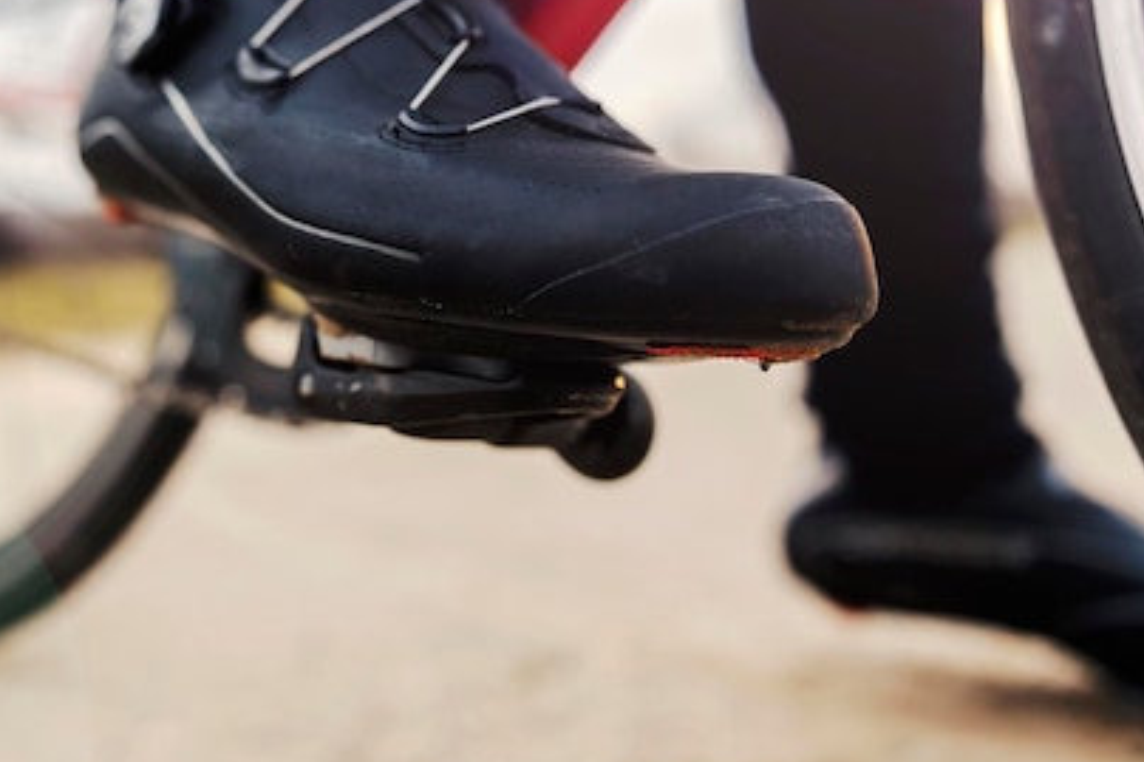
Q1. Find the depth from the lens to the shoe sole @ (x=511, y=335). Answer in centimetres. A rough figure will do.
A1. Its depth is about 63cm.

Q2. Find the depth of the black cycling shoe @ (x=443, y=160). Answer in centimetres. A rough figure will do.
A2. Its depth is about 65cm.

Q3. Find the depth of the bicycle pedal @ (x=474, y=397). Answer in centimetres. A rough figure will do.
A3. Its depth is about 64cm.

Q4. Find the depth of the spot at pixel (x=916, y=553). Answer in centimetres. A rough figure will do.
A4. Its depth is about 95cm.

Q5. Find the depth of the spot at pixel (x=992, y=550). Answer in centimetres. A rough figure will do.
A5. Its depth is about 93cm.

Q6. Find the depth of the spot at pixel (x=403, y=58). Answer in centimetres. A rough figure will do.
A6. Its depth is about 69cm.

